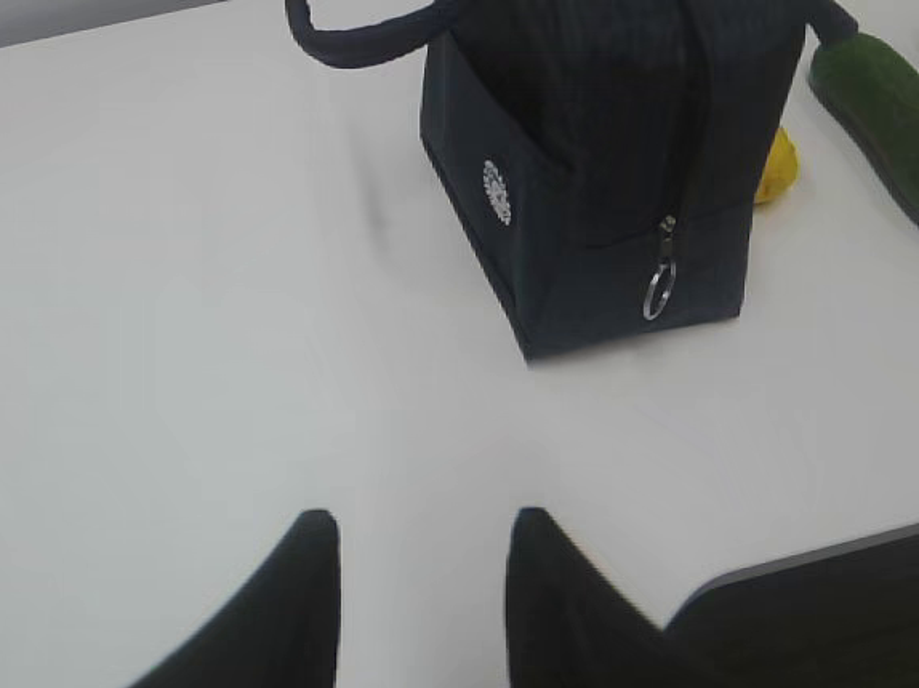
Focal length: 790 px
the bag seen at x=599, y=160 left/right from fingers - 0.07m right
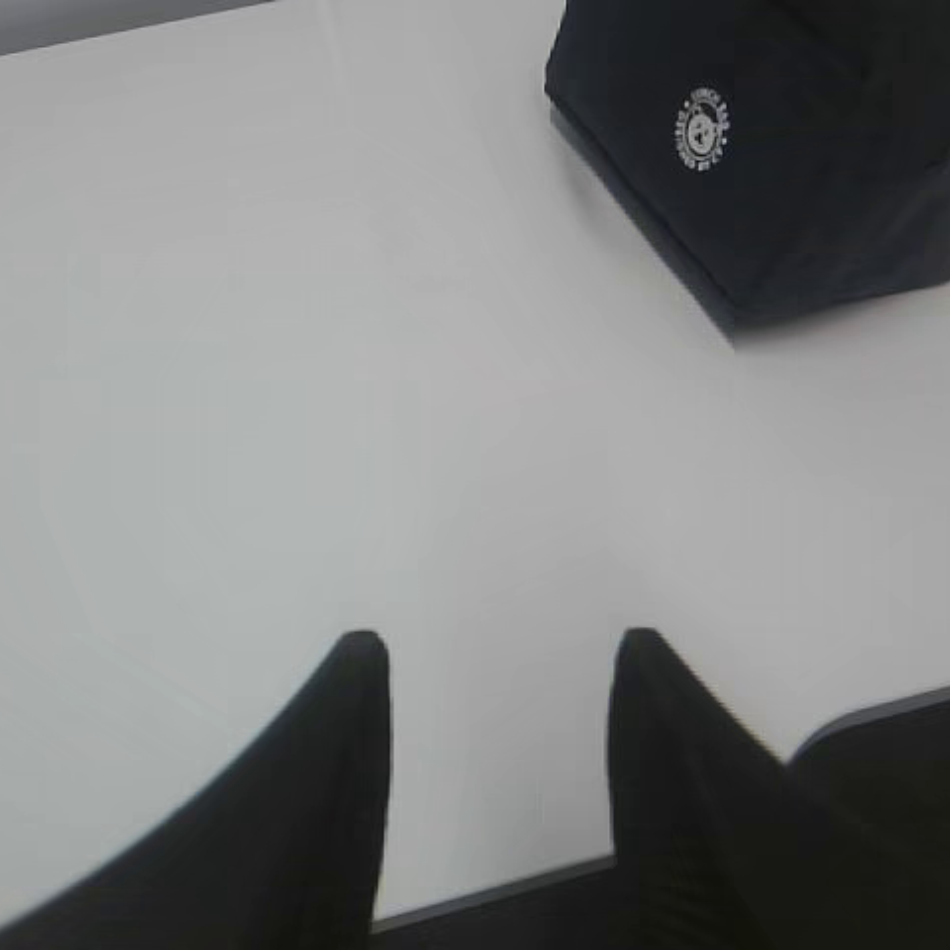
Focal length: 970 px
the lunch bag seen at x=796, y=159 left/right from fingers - 0.12m right
